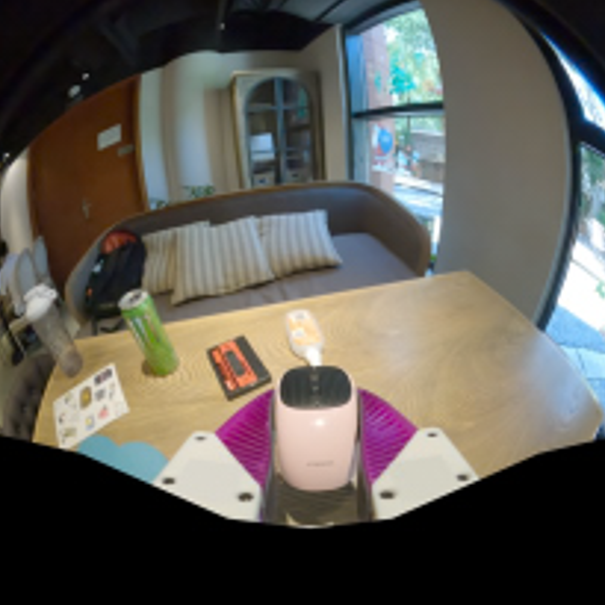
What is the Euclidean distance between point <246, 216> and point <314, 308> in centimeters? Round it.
Around 98 cm
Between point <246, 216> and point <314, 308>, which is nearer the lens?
Point <314, 308>
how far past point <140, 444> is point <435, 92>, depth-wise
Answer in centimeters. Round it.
Around 70 cm
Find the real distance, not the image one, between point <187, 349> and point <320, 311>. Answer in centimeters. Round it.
Around 28 cm
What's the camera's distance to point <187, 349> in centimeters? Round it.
Around 46 cm
